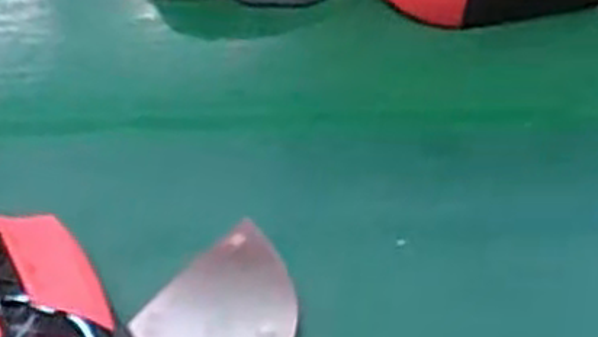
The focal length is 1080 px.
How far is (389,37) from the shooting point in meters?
0.51

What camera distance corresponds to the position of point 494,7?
499mm

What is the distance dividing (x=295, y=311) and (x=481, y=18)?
17.7cm

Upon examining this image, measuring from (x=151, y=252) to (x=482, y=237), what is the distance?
0.433ft

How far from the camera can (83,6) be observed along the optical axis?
0.54 m

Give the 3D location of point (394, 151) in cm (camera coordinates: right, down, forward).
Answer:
(4.1, -0.7, 45.9)

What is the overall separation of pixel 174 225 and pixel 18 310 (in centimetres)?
7.7

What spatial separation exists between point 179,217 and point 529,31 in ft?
0.63

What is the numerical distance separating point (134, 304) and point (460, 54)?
0.19 meters

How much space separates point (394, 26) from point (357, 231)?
0.394 ft

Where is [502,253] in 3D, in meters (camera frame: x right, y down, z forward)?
(0.081, 0.034, 0.423)

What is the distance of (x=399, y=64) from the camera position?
49.4 cm

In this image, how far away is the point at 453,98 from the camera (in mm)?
480

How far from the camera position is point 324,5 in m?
0.52

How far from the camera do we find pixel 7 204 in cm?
44.4

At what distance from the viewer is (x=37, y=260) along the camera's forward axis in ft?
1.32

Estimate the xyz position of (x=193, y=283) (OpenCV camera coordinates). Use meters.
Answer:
(-0.040, 0.044, 0.412)

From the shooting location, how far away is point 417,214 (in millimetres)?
438
